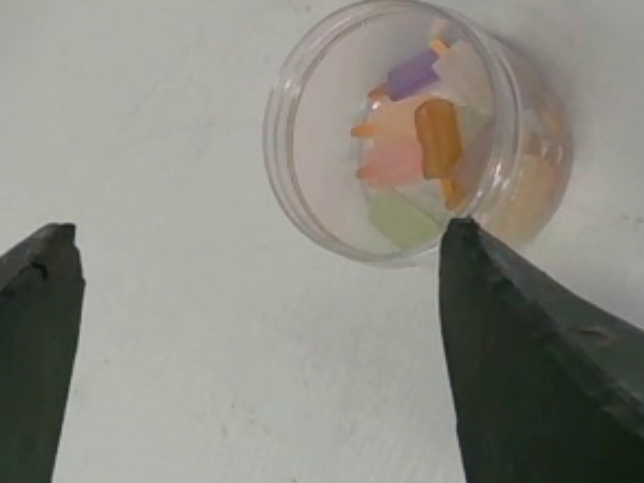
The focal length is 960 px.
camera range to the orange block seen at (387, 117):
35.1 cm
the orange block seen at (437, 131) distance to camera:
33.2 cm
